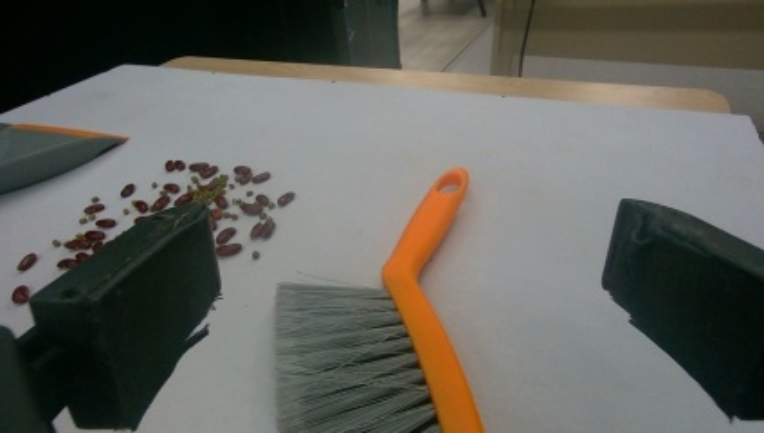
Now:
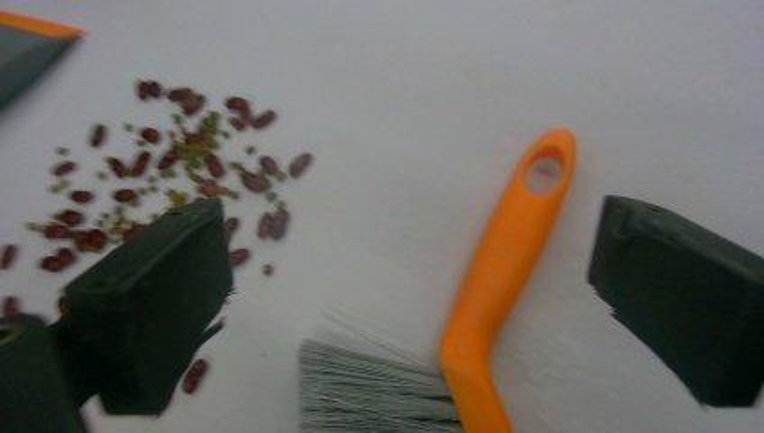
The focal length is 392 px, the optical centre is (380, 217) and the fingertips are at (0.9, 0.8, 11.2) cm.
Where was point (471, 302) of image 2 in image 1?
[404, 245]
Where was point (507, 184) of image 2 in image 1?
[426, 194]
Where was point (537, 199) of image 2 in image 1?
[444, 192]
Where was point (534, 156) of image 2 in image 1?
[443, 179]
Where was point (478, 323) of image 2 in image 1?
[410, 258]
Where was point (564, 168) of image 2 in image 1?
[462, 182]
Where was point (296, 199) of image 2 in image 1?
[282, 216]
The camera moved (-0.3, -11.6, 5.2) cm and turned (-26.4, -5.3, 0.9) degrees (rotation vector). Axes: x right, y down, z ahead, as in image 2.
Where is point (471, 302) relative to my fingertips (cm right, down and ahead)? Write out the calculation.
In image 1: (404, 245)
Lens distortion: small
Corrected for the turn = (404, 245) rotated by (26.4, 5.3, -0.9) degrees = (444, 55)
Shift in y = 55 - 302 = -247 px
Pixels from centre = 55 - 217 = -162 px
Depth = (focal length * move down - pixels from centre * move ahead) / shift = (392 * (-11.6) - (-162) * 5.2) / (-247) = (-4547.2 - (-842.4)) / (-247) = -3704.8 / (-247) = 15.0 cm
Right of the camera = (x - centre x) * depth / focal length = (471 - 380) * 15.0 / 392 = 3.5 cm
Down from the camera = (y - centre y) * depth / focal length = (302 - 217) * 15.0 / 392 = 3.3 cm
Offset = (right, down, depth) - fingertips = (3.5, 3.3, 15.0) - (0.9, 0.8, 11.2) = (2.6, 2.5, 3.8) cm
Between the fingers? no
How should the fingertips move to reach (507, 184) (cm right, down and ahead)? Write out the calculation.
In image 1: (426, 194)
Lens distortion: small
Corrected for the turn = (426, 194) rotated by (26.4, 5.3, -0.9) degrees = (472, -11)
Shift in y = -11 - 184 = -195 px
Pixels from centre = -11 - 217 = -228 px
Depth = (focal length * move down - pixels from centre * move ahead) / shift = (392 * (-11.6) - (-228) * 5.2) / (-195) = (-4547.2 - (-1185.6)) / (-195) = -3361.6 / (-195) = 17.2 cm
Right of the camera = (x - centre x) * depth / focal length = (507 - 380) * 17.2 / 392 = 5.6 cm
Down from the camera = (y - centre y) * depth / focal length = (184 - 217) * 17.2 / 392 = -1.4 cm
Offset = (right, down, depth) - fingertips = (5.6, -1.4, 17.2) - (0.9, 0.8, 11.2) = (4.7, -2.2, 6.0) cm
Between the fingers? no
